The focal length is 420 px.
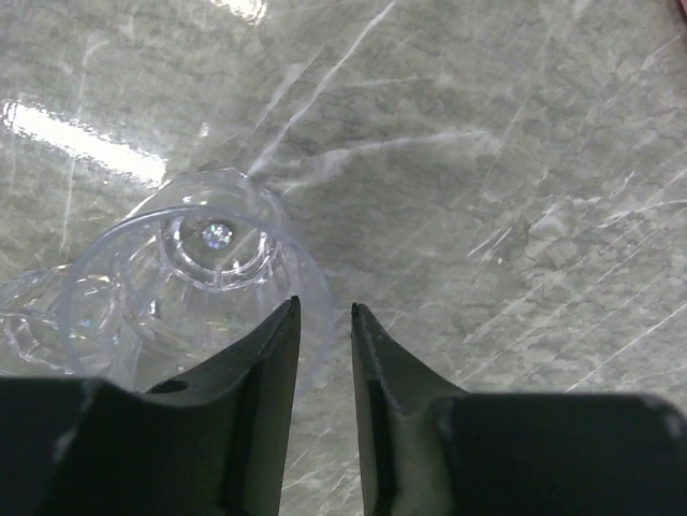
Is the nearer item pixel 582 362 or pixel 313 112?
pixel 313 112

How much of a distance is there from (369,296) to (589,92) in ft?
0.528

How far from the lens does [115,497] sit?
40 mm

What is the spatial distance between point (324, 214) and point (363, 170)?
0.030 m

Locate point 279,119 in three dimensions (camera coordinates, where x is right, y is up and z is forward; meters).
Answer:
(-0.029, 0.066, 0.196)

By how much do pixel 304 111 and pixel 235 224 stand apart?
0.212 feet

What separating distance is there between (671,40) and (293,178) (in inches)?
8.22

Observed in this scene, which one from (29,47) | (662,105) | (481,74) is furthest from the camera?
(662,105)

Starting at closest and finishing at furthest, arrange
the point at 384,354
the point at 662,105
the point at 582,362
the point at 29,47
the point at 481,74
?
the point at 384,354, the point at 29,47, the point at 481,74, the point at 662,105, the point at 582,362

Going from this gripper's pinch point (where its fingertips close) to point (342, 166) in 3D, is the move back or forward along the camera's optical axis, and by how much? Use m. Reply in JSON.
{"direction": "forward", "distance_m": 0.062}

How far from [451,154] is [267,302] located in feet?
0.417

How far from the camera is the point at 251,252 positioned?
8.66 inches

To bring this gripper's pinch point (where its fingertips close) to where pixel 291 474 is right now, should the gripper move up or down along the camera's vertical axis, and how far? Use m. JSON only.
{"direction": "down", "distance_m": 0.135}

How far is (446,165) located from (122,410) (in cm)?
20.7

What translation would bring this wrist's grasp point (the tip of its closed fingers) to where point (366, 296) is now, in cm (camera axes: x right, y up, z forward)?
(2.0, -0.3, 9.7)

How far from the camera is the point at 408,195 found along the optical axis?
0.736 feet

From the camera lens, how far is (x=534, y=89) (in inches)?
8.40

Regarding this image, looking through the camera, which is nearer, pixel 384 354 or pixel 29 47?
pixel 384 354

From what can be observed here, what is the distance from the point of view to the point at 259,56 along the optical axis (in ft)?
0.600

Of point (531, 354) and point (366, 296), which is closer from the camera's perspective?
point (366, 296)

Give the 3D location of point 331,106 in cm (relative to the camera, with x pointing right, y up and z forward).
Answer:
(-0.5, 7.2, 19.8)

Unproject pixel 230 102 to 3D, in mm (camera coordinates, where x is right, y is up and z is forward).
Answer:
(-50, 71, 188)

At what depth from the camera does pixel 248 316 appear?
23.6 centimetres

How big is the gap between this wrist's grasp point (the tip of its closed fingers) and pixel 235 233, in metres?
0.087

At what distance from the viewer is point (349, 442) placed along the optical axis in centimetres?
29.5

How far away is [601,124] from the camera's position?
229 mm

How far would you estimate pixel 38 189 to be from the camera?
188 mm
